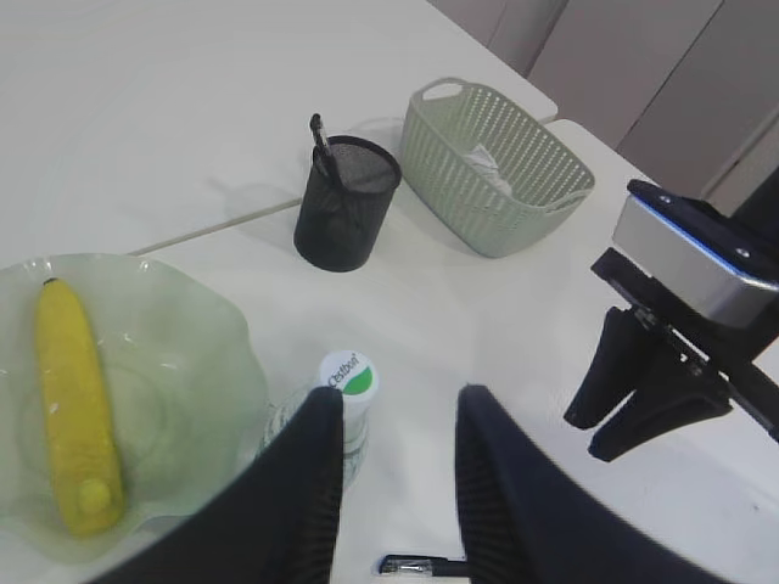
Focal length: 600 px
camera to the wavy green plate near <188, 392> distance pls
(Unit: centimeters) around 44.8 cm
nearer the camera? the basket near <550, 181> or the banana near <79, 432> the banana
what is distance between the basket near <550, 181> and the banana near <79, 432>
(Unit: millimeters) around 559 mm
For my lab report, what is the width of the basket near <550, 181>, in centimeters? around 21.6 cm
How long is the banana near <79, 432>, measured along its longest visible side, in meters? around 0.175 m
